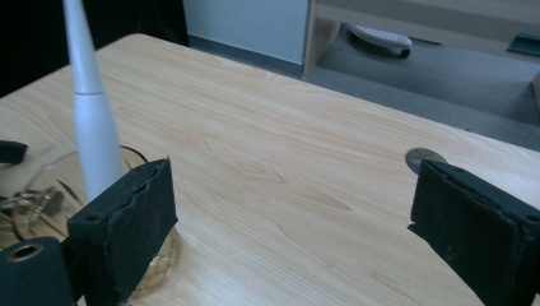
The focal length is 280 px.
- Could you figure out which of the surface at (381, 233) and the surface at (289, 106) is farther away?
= surface at (289, 106)
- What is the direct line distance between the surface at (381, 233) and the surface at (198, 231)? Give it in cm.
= 17.2
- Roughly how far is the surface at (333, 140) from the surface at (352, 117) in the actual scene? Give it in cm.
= 5.4
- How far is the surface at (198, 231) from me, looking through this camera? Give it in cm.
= 25.8
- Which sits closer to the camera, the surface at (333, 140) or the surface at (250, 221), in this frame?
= surface at (250, 221)
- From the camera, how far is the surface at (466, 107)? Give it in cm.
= 130.8
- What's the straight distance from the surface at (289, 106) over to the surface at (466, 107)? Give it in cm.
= 130.5
